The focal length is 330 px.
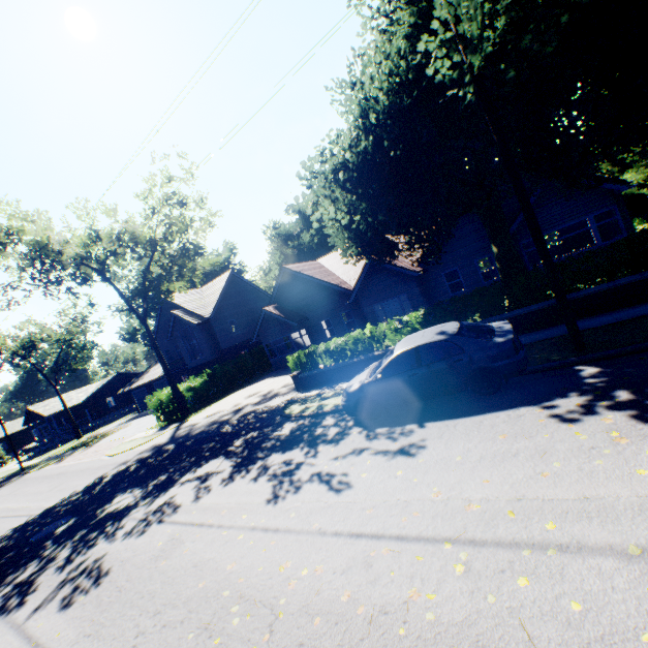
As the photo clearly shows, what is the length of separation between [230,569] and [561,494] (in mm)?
4934

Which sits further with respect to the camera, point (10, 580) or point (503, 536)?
point (10, 580)

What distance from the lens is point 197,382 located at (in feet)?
84.6

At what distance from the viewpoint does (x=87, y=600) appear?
607 cm

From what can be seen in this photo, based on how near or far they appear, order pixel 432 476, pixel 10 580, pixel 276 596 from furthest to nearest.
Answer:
pixel 10 580
pixel 432 476
pixel 276 596

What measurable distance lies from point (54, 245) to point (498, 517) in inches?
1099

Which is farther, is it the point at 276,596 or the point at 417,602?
the point at 276,596

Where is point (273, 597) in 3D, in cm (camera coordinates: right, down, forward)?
(-67, 363, 436)

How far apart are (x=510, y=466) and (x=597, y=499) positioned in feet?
3.97

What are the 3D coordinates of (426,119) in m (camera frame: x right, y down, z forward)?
(3.28, -6.57, 10.68)

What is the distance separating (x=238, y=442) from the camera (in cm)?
1196

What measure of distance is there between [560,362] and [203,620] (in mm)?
8317

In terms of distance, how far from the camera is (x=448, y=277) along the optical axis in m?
30.5

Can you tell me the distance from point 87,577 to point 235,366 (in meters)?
22.5

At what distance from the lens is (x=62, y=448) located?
39.8 meters

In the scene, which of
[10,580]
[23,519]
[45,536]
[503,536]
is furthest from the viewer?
[23,519]

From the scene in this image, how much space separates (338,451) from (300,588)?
372cm

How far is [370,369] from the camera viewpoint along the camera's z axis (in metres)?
9.71

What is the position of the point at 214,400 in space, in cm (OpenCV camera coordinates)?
(-854, 596, 2568)

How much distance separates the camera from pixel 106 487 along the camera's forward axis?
43.8 feet

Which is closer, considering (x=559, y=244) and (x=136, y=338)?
(x=559, y=244)

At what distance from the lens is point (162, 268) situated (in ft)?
80.3

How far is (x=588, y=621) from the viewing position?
2772 mm
